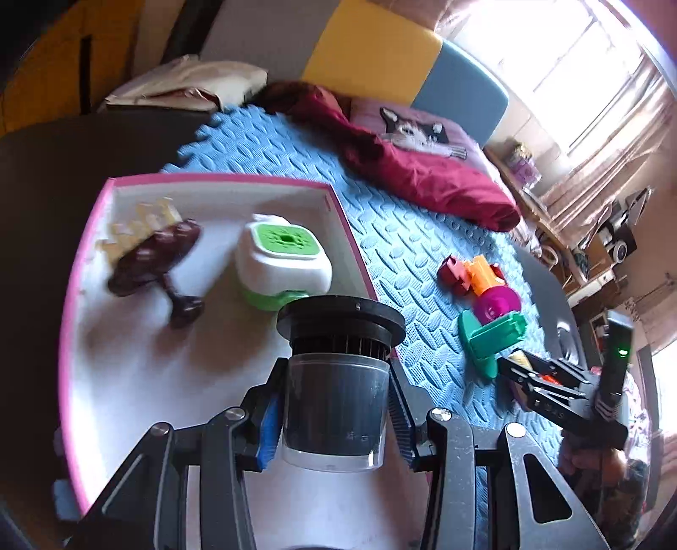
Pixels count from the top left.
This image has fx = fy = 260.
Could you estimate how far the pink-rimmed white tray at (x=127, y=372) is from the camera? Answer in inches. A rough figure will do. Depth: 4 inches.
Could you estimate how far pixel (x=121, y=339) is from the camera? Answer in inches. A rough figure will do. Depth: 4 inches.
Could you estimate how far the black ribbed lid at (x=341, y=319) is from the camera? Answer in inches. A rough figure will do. Depth: 4 inches.
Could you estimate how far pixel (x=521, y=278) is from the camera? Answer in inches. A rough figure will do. Depth: 16 inches.
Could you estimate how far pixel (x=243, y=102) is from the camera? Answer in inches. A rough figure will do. Depth: 17 inches.
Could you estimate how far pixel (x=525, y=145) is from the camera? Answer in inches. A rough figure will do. Depth: 40 inches.
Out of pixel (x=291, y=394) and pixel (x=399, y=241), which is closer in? Pixel (x=291, y=394) is the nearer one.
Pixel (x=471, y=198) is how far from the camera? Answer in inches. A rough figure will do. I'd estimate 13 inches.
